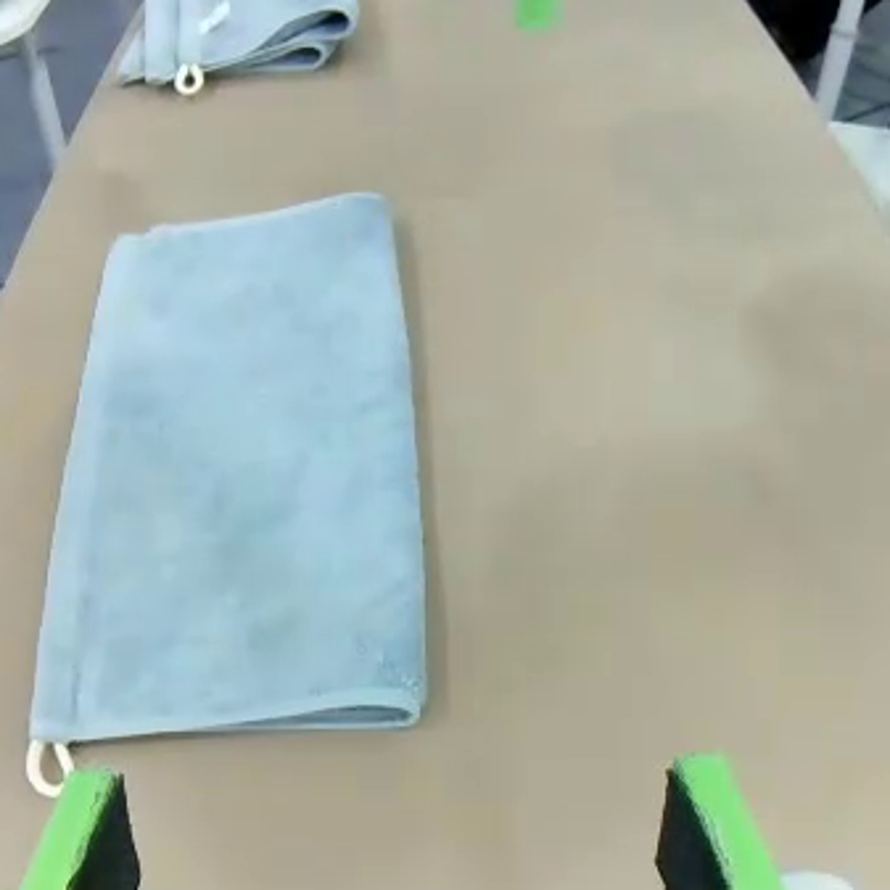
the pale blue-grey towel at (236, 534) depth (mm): 448
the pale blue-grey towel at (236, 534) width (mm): 180
